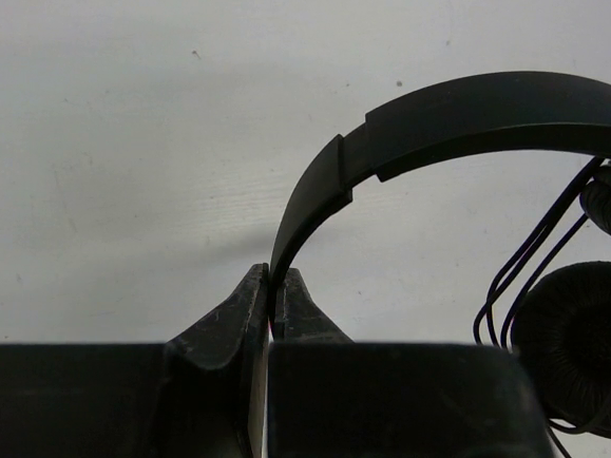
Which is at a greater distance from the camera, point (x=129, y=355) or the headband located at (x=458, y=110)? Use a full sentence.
Of point (x=129, y=355) and the headband located at (x=458, y=110), the one farther from the camera is the headband located at (x=458, y=110).
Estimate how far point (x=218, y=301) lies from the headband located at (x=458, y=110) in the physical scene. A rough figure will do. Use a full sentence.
A string stretched from the headband located at (x=458, y=110) to point (x=218, y=301) would measure 327 millimetres.
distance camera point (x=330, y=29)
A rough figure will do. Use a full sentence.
From where the picture was taken, point (x=330, y=29) is about 406 millimetres away.
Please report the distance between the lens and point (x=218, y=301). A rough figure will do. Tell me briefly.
Looking through the camera, point (x=218, y=301) is about 381 millimetres away.
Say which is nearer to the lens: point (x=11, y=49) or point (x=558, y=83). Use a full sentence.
Between point (x=558, y=83) and point (x=11, y=49), the nearer to the camera turns out to be point (x=558, y=83).
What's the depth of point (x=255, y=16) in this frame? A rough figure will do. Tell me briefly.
The distance between the lens and point (x=255, y=16) is 392 millimetres.
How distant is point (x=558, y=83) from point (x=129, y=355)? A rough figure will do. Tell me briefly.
The straight-line distance between point (x=129, y=355) and point (x=558, y=83) is 98 millimetres.
